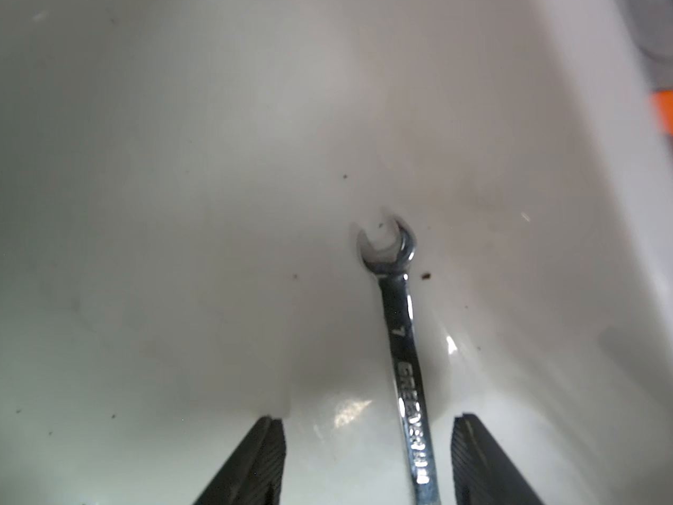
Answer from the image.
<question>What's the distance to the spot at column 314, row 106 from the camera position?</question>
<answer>0.085 m from the camera.</answer>
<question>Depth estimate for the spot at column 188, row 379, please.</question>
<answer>Looks like 0.107 m.</answer>
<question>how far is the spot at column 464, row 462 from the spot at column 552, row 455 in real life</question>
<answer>Around 0.041 m, point to point.</answer>
